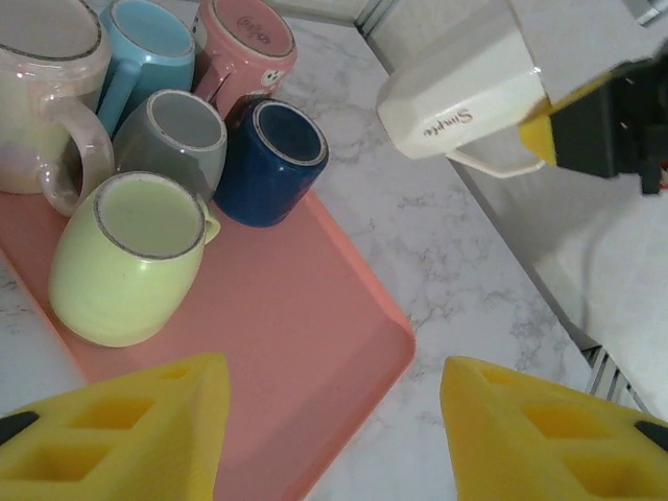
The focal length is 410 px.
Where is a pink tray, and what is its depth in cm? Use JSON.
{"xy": [316, 339], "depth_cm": 36.5}
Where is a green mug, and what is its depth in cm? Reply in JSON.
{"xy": [130, 245], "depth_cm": 20.4}
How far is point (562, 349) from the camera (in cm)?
61.1
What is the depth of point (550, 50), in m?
0.614
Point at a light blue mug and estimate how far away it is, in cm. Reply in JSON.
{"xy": [151, 42], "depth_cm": 27.8}
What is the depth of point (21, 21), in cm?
21.3
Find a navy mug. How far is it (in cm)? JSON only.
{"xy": [277, 146], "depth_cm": 32.9}
